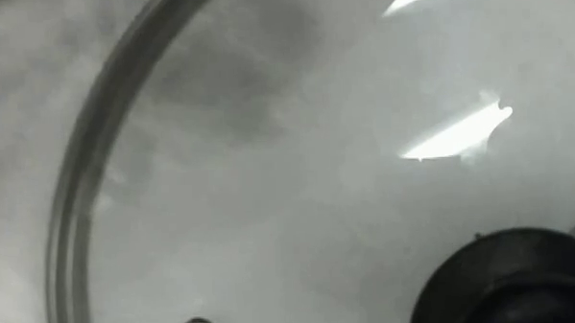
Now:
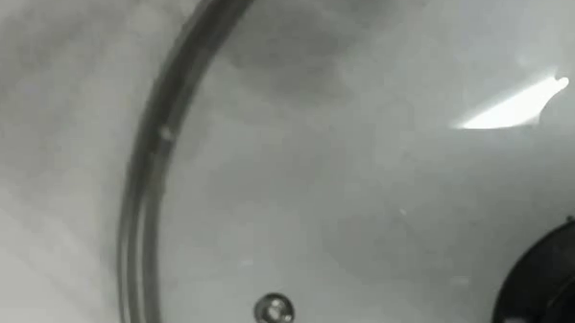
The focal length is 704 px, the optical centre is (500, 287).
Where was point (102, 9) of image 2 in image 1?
[40, 60]
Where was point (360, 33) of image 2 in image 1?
[287, 73]
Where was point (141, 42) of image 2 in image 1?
[79, 90]
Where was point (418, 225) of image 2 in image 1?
[351, 252]
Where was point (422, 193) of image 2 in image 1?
[354, 221]
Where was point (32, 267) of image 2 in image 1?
out of view
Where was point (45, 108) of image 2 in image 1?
out of view
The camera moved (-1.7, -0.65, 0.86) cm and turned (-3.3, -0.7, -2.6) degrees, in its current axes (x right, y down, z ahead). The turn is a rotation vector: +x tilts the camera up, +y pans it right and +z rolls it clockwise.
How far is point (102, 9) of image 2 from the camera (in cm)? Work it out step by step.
Same point in image 1: (40, 60)
Lens distortion: small
With the camera's turn undone = (40, 60) rotated by (3.3, 0.7, 2.6) degrees = (54, -5)
Disparity in x = 54 − 102 = -48 px
Pixels from centre = 54 − 500 = -446 px
Depth = (focal length × move right − pixels from centre × move ahead) / disparity = (704 × (-1.7) − (-446) × 0.86) / (-48) = (-1196.8 − (-383.56)) / (-48) = -813.24 / (-48) = 16.9 cm
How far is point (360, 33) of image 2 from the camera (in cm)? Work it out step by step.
Same point in image 1: (287, 73)
Lens distortion: small
With the camera's turn undone = (287, 73) rotated by (3.3, 0.7, 2.6) degrees = (303, 19)
Disparity in x = 303 − 360 = -57 px
Pixels from centre = 303 − 500 = -197 px
Depth = (focal length × move right − pixels from centre × move ahead) / disparity = (704 × (-1.7) − (-197) × 0.86) / (-57) = (-1196.8 − (-169.42)) / (-57) = -1027.38 / (-57) = 18.0 cm
